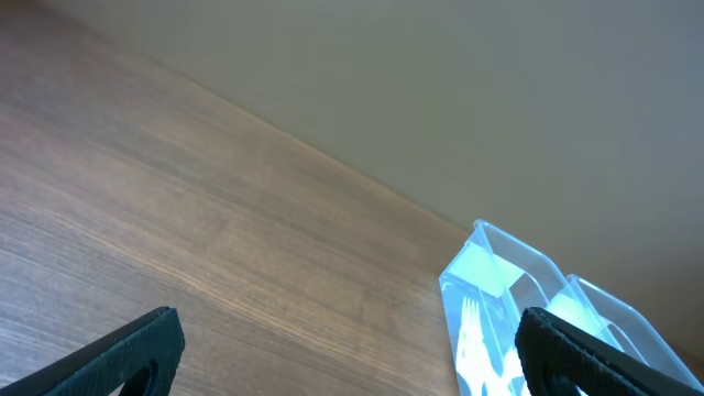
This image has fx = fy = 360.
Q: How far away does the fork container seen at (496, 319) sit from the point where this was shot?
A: 34.2 centimeters
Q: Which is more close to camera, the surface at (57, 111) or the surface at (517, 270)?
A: the surface at (57, 111)
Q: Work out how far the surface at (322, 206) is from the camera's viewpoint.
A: 48.7 centimeters
